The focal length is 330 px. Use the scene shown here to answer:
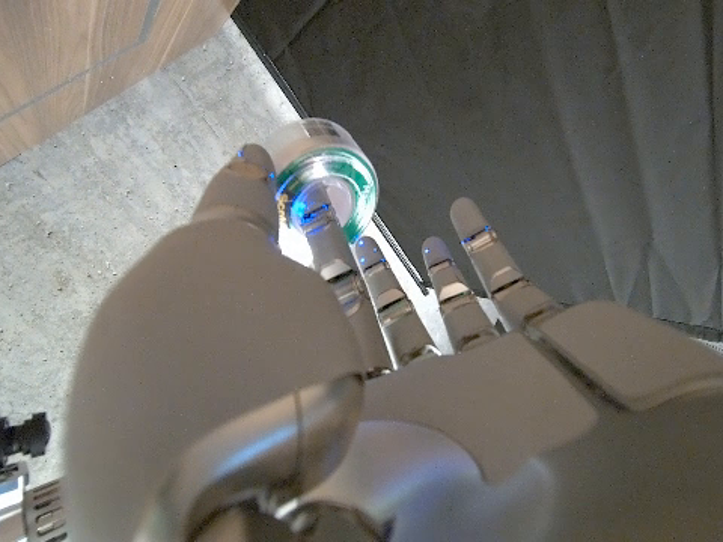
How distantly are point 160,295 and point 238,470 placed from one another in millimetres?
26

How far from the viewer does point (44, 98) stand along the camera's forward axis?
468 mm

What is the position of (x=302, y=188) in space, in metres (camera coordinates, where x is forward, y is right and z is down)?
(0.145, -0.025, -0.032)

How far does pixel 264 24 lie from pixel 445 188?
53.4 cm

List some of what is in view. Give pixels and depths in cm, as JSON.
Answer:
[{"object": "tape roll", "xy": [323, 179], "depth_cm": 14.7}]

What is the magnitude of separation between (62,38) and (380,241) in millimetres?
862

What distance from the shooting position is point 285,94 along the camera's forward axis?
89.9 cm

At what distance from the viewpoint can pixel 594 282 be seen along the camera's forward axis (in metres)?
0.670

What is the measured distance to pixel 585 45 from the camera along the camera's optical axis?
1.425 feet

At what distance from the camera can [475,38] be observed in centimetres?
51.6

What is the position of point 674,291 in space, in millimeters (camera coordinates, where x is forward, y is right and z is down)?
(570, 560, 34)

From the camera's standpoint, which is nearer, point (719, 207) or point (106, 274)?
point (719, 207)

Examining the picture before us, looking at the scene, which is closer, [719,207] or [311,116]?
[719,207]

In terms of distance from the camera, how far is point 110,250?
68.6 cm

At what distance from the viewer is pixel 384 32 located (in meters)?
0.606

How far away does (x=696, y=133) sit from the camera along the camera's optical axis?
1.360ft

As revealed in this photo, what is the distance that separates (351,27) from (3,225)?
679 mm

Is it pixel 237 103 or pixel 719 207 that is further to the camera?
pixel 237 103
